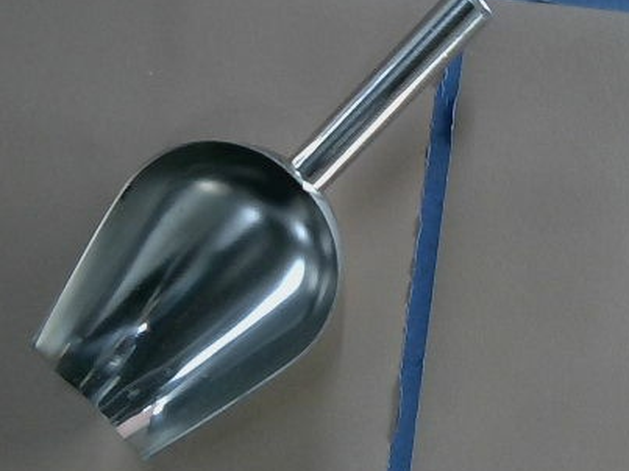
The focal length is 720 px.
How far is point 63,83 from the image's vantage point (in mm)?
338

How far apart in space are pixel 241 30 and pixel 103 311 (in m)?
0.136

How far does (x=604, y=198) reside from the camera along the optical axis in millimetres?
308

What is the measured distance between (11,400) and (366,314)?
166mm

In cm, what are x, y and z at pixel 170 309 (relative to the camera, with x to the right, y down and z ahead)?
(-5.8, 3.0, 30.3)

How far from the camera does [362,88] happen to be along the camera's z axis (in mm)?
273

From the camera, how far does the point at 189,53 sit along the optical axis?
330 millimetres

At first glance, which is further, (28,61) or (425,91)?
(28,61)

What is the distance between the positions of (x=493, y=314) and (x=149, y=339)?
0.485 ft

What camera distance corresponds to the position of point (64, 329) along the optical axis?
1.029 ft

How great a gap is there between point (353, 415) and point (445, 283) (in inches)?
2.86

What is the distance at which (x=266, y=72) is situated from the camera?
32.6cm

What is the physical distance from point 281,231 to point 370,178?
0.053m

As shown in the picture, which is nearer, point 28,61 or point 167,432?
point 167,432

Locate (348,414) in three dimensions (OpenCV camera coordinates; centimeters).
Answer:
(1.6, 8.0, 32.6)

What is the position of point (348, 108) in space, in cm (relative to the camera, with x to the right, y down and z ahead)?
(1.3, -4.9, 27.5)

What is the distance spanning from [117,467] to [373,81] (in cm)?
20.9

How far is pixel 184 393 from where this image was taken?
311mm

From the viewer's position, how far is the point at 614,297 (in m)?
0.309

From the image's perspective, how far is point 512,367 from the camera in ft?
1.037

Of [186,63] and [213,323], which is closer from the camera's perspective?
[213,323]
